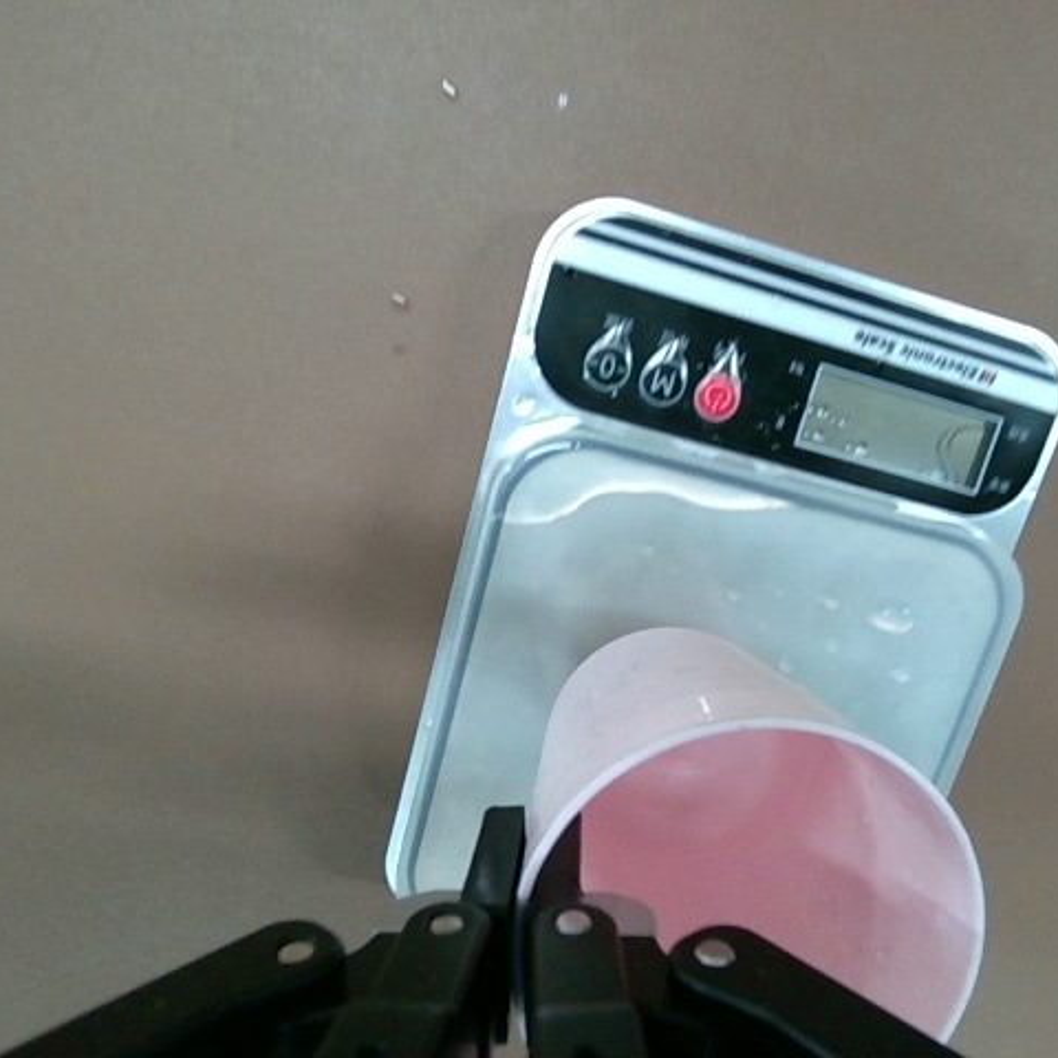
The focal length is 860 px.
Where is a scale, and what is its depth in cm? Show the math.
Position in the image: (761, 446)
Edges: (466, 536), (1000, 666)
Apparent span = sqrt((1000 - 466)^2 + (666 - 536)^2) = 550 px
True span ≈ 14.5 cm
Distance = focal length * true span / apparent span = 860 * 14.5 / 550 = 22.7 cm
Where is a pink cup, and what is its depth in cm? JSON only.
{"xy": [737, 805], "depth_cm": 20.9}
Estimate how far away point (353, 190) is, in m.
0.21
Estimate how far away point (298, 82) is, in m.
0.20
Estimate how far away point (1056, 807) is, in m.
0.28
